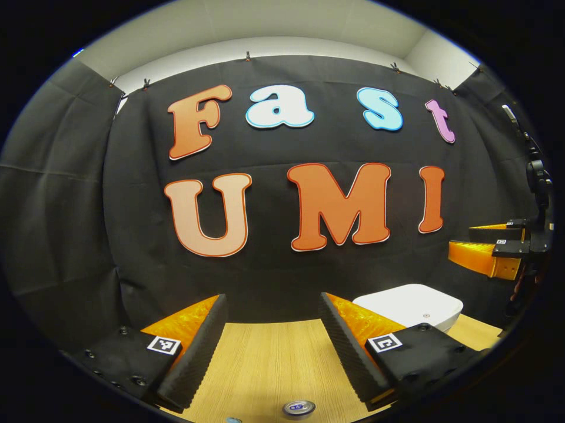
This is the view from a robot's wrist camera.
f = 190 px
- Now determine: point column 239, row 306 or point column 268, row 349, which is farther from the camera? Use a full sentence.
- Looking at point column 239, row 306 and point column 268, row 349, the one further back is point column 239, row 306.
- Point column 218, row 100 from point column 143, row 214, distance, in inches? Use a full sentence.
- distance from point column 218, row 100 to point column 143, row 214 is roughly 21.2 inches
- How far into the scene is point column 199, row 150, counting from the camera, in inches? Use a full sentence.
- The scene depth at point column 199, row 150 is 21.6 inches.
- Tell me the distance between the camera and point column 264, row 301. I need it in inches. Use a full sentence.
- Point column 264, row 301 sits 22.5 inches from the camera.
